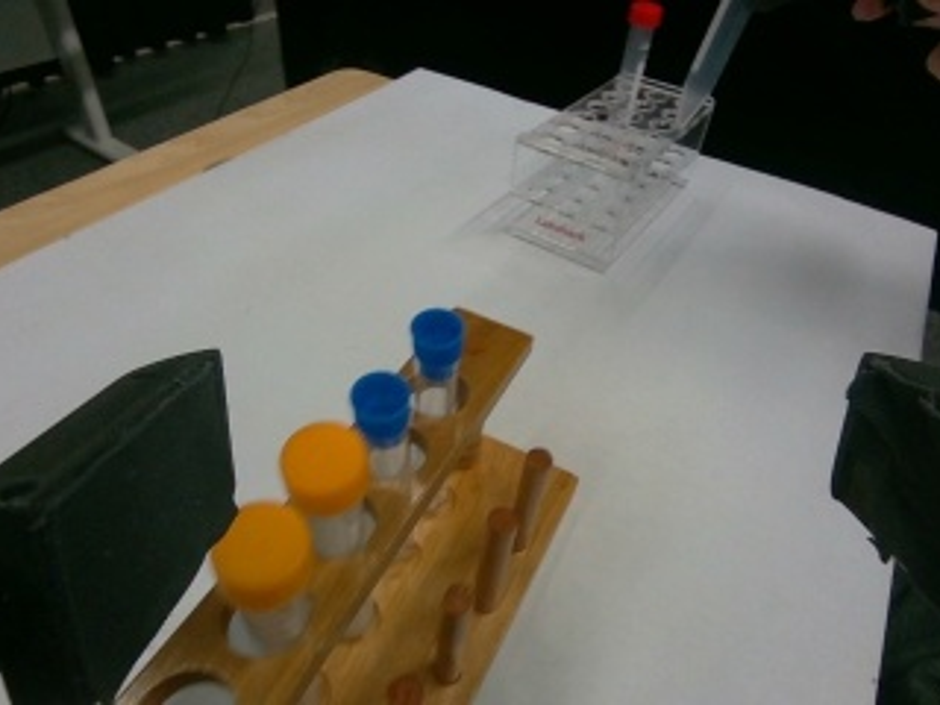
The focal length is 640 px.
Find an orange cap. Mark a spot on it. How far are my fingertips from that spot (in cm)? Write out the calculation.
Where the fingertips would meet: pixel (527, 395), depth ≈ 11.4 cm
Orange cap: pixel (262, 559), depth ≈ 13.1 cm
Forward = object depth − fingertip depth = 13.1 − 11.4 = 1.7 cm
Right of the fingertips ≈ -5.3 cm
Down from the fingertips ≈ 3.5 cm
Distance = √(forward² + right² + down²) = √(1.7² + (-5.3)² + 3.5²) = 6.6 cm
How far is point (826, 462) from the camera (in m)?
0.32
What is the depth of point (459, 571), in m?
0.25
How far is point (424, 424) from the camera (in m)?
0.21
